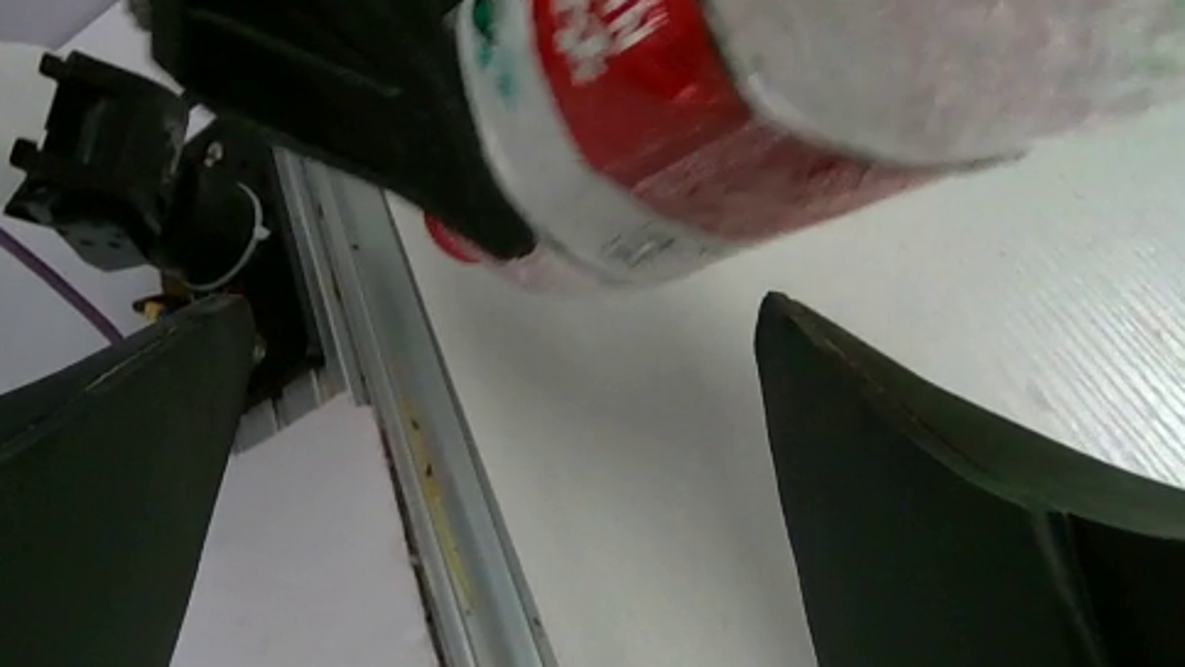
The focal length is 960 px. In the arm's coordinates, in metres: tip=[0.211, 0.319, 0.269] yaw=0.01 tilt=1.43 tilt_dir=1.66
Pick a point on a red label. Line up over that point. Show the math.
Red label: pixel (658, 118)
Going straight down, the gripper lands at: (845, 572)
Offset right in the image ≈ 0.036 m (as if seen from straight overhead; perspective puts the point's pixel left of the landing spot)
Offset up in the image ≈ 0.013 m
Image right, in the arm's axes = (cos(yaw), sin(yaw)) = (cos(0.01), sin(0.01)) = (1.000, 0.010)
Image up, in the arm's axes = (-sin(yaw), cos(yaw)) = (-0.010, 1.000)
Move = offset right × image right + offset up × image up = 0.036 × (1.000, 0.010) + 0.013 × (-0.010, 1.000) = (0.036, 0.013) m
New position = tip + move = (0.211, 0.319) + (0.036, 0.013) = (0.247, 0.332) m
Length of the move = √(0.036² + 0.013²) = 0.038 m
Already lined up (within 0.02 m)? 0.038 ≥ 0.02, so no
